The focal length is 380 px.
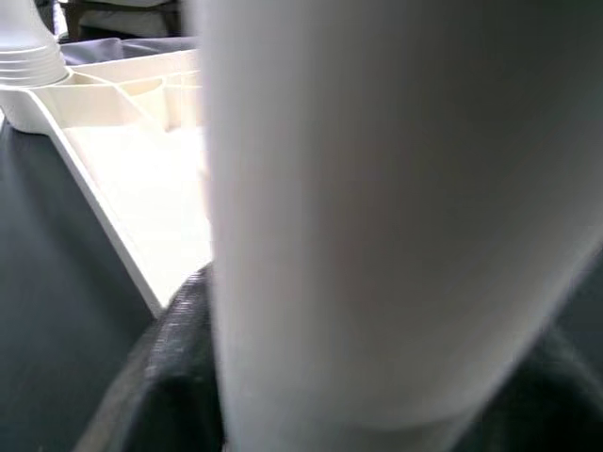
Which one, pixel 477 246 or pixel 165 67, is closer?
pixel 477 246

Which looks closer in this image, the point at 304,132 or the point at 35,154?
the point at 304,132

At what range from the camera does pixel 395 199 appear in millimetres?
48

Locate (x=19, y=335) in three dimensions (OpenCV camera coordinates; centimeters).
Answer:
(-10.8, 4.4, 14.7)

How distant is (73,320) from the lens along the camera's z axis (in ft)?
0.51

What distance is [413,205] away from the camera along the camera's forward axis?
0.05 meters

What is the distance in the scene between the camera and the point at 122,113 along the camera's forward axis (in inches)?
11.48

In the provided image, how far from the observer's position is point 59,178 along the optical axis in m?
0.25

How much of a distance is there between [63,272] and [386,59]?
184 mm

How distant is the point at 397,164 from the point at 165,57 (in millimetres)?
326

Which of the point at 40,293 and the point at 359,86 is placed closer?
the point at 359,86

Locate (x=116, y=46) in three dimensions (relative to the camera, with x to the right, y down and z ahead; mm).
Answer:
(-177, -167, 367)

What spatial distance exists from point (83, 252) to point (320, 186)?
0.18 metres

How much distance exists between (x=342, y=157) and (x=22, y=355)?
153mm

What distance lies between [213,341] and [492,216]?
0.147ft

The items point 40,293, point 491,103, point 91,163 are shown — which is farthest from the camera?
point 91,163

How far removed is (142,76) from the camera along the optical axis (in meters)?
0.31

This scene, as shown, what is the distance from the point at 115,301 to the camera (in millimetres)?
165

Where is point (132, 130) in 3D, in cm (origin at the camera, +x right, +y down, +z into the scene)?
(-12.6, -6.7, 28.5)

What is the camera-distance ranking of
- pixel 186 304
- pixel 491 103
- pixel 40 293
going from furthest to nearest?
pixel 40 293 > pixel 186 304 > pixel 491 103

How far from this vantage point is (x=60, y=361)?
140 millimetres

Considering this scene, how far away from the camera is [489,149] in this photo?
44 millimetres

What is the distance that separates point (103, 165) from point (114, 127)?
53 millimetres
